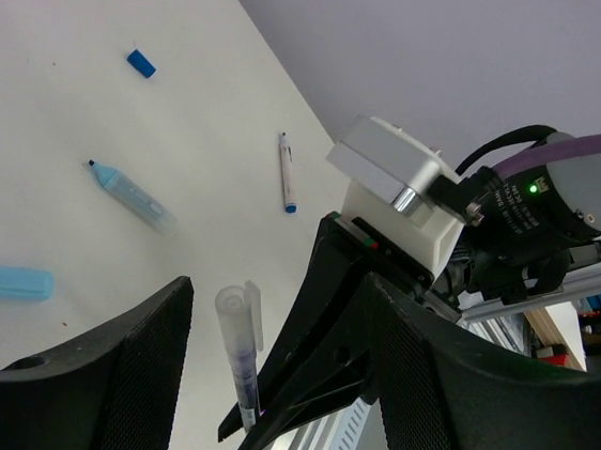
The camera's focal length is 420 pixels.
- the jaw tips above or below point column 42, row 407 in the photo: Above
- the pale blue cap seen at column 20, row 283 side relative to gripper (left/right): Left
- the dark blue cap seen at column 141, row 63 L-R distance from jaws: Left by 159 mm
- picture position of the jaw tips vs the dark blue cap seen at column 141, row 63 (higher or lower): Lower
